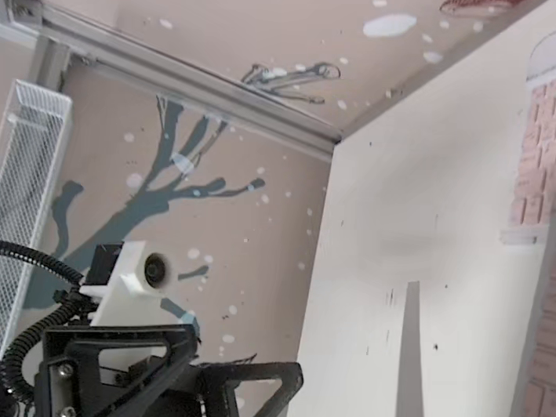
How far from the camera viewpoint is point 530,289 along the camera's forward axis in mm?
323

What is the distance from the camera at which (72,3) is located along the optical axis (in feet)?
2.383

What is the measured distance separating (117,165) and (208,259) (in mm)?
157

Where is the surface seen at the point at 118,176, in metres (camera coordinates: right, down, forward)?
(-0.194, -0.031, 0.763)

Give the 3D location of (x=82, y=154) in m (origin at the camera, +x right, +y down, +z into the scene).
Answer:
(-0.232, -0.055, 0.756)

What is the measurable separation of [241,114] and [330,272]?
259mm

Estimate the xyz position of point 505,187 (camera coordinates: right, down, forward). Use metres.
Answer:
(0.172, -0.016, 0.380)

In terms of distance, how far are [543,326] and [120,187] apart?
614mm

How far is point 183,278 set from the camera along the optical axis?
76.4 centimetres

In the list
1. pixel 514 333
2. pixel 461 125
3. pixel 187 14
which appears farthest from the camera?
pixel 187 14

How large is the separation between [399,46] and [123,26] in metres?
0.346

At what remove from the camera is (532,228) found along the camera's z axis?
33.4 centimetres

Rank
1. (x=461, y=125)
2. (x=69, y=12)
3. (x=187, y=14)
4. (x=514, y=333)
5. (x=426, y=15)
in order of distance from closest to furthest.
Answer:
(x=514, y=333) → (x=461, y=125) → (x=426, y=15) → (x=187, y=14) → (x=69, y=12)

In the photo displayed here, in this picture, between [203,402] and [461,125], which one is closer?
[203,402]

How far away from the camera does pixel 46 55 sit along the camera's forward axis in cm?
73.3

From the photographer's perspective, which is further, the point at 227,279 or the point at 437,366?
the point at 227,279

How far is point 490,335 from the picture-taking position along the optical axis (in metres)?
0.349

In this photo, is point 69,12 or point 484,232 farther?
point 69,12

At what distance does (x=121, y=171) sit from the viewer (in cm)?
76.5

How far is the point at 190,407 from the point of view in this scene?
362mm

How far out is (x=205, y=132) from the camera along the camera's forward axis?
0.805 meters

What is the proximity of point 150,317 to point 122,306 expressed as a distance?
0.019 metres

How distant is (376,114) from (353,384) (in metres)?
0.335
